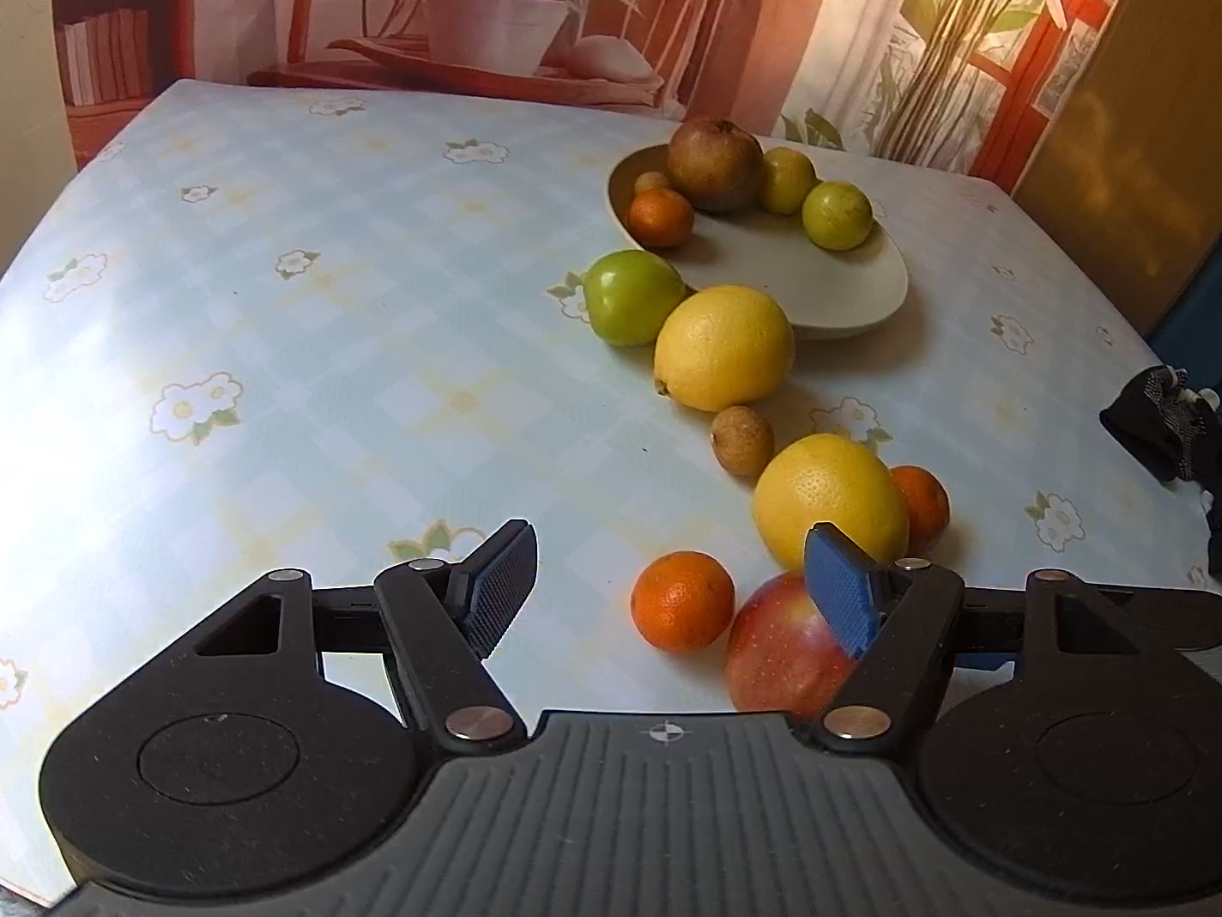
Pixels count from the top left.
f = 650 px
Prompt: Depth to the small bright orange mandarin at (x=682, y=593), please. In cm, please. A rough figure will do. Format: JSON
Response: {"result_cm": 20}

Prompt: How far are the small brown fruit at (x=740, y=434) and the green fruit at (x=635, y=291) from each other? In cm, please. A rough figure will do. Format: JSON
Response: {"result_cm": 8}

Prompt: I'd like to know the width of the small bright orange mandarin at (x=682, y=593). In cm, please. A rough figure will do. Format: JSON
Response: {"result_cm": 3}

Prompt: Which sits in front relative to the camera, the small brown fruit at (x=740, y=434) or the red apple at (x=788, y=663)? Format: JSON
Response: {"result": "red apple"}

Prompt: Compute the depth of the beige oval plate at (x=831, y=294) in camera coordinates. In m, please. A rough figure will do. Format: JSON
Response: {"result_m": 0.39}

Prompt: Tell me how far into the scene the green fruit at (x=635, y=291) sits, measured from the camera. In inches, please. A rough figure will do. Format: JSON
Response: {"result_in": 11}

